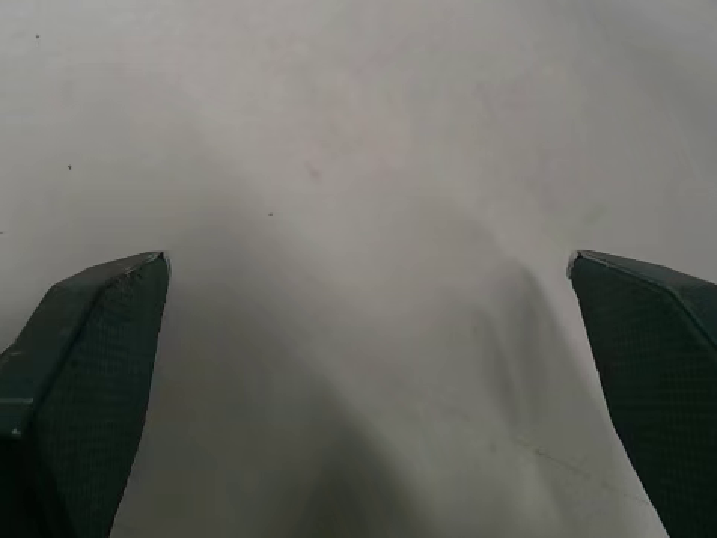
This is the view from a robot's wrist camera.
- Tell me how much more distant pixel (339, 433) is than pixel (714, 362).
A: 0.049 metres
B: 0.013 metres
C: 0.020 metres
D: 0.031 metres
- D
- What margin of depth does pixel (521, 55) have over pixel (460, 375)?
A: 0.097 metres
B: 0.050 metres
C: 0.026 metres
- B
- Work out how far pixel (82, 166) is from the camera's viewpoint.
A: 0.115 metres
B: 0.073 metres
- A
- How far away from the viewer does pixel (585, 53) sit?
A: 0.336 metres
B: 0.233 metres
C: 0.161 metres
- C
- Report the depth value at pixel (255, 272).
A: 0.337 metres
B: 0.158 metres
C: 0.230 metres
D: 0.108 metres
- D
- How distant is pixel (714, 362) from pixel (460, 375)?
A: 0.070 metres
B: 0.111 metres
C: 0.044 metres
- C
